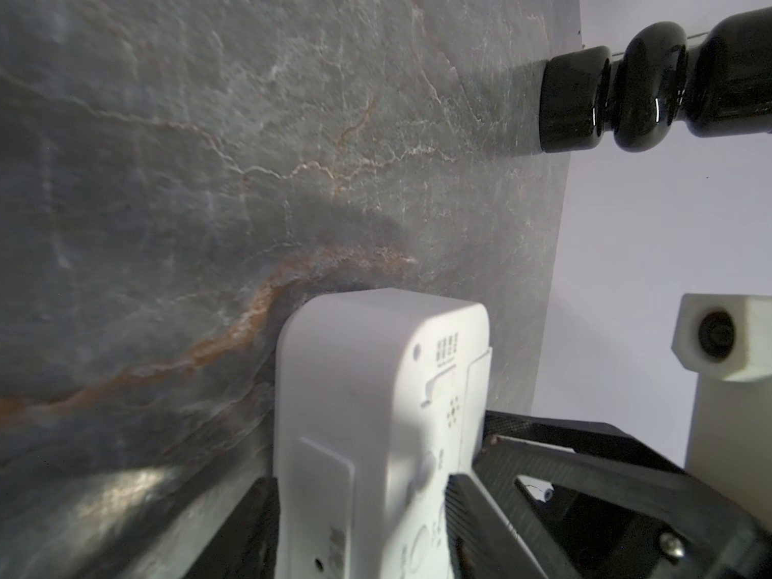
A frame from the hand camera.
The Euclidean distance from the gripper fingertips to the black pot at x=729, y=83 is 41.8 cm.
